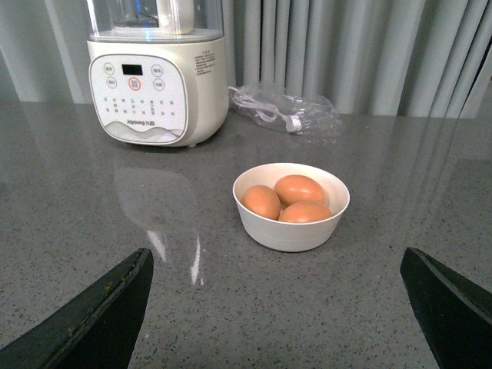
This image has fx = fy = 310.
Which way is the smooth orange-brown egg at (x=293, y=188) from the fingertips, left or right, and how far? -> About 4.2 centimeters right, I think.
How far should the end effector advance along its axis to be level with the smooth orange-brown egg at (x=293, y=188)? -> I'd say 21.3 centimeters.
Distance the end effector must still advance to draw level with the white bowl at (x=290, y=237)? -> Approx. 14.4 centimeters.
